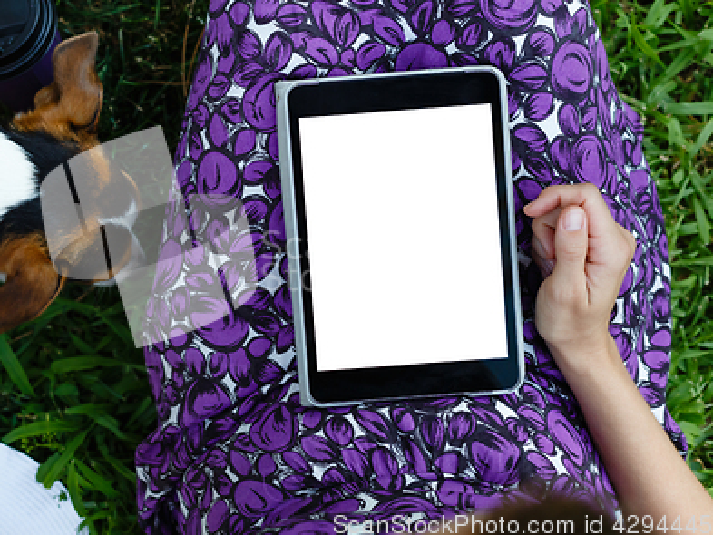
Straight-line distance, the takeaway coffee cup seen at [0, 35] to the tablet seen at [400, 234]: 34 cm.
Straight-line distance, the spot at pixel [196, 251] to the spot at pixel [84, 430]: 25 cm.
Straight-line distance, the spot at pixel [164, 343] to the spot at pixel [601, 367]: 28 cm.
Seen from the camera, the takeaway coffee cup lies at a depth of 55 cm.
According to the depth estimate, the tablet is 45 cm from the camera.
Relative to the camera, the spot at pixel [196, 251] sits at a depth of 49 cm.
